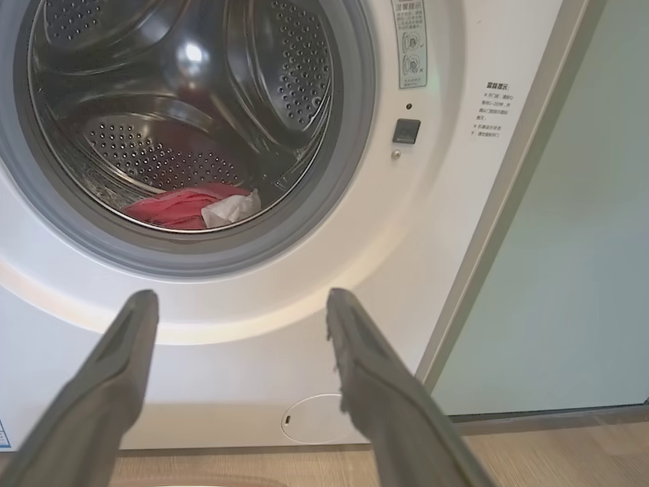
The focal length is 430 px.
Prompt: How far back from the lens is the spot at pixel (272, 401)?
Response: about 56.9 centimetres

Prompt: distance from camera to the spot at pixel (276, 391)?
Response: about 56.1 centimetres

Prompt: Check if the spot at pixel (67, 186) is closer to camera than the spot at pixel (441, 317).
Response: yes

